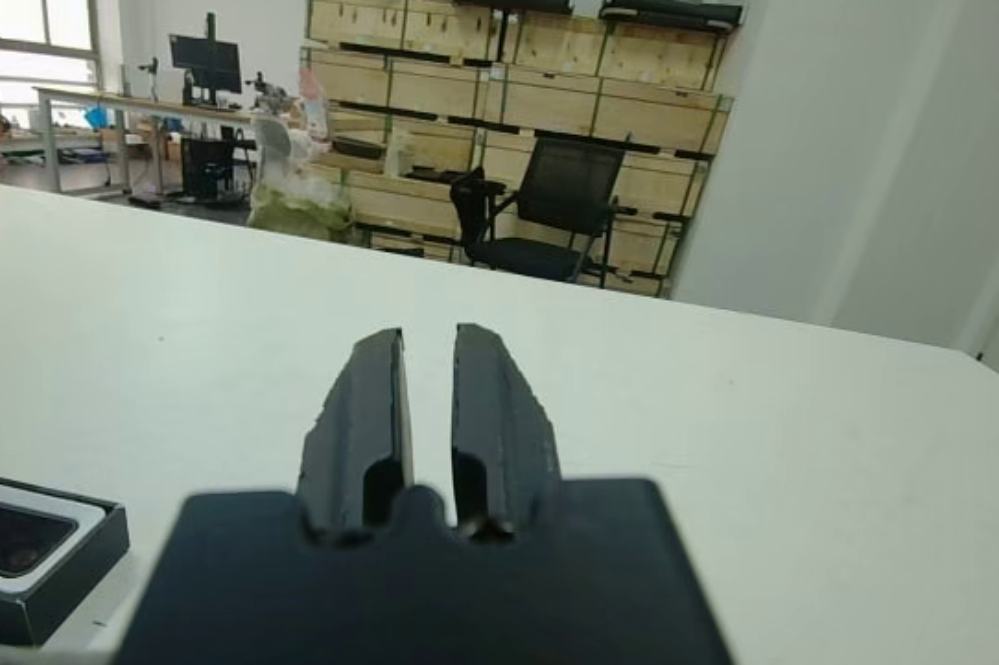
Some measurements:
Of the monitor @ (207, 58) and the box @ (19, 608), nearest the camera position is the box.
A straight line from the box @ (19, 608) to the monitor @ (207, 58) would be 4.1 metres long.
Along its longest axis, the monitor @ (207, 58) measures 0.4 metres.
